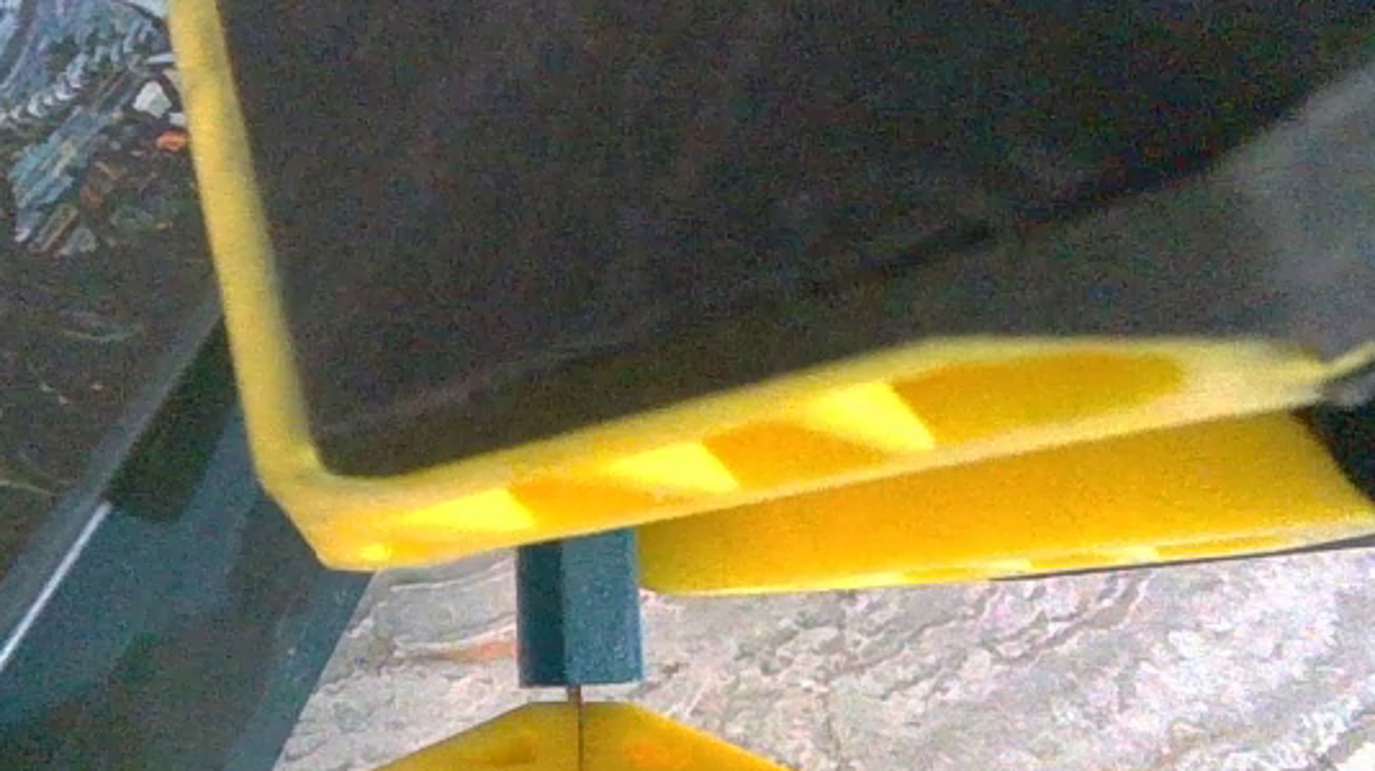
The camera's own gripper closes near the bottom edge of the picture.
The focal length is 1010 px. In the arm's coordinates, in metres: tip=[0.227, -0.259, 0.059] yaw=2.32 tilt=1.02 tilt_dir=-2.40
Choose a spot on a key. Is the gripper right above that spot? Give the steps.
Key: at (576, 726)
Spot straight below the gripper: (579, 763)
Offset right in the picture ≈ 0.000 m
Offset up in the picture ≈ 0.000 m
Picture right, in the arm's axes = (cos(yaw), sin(yaw)) = (cos(2.32), sin(2.32)) = (-0.681, 0.732)
Picture up, in the arm's axes = (-sin(yaw), cos(yaw)) = (-0.732, -0.681)
Move = offset right × picture right + offset up × picture up = 0.000 × (-0.681, 0.732) + 0.000 × (-0.732, -0.681) = (0.000, 0.000) m
Goal = tip + move = (0.227, -0.259) + (0.000, 0.000) = (0.227, -0.259) m
Distance to move = √(0.000² + 0.000²) = 0.000 m
Lined up (within 0.02 m)? 0.000 < 0.02, so yes
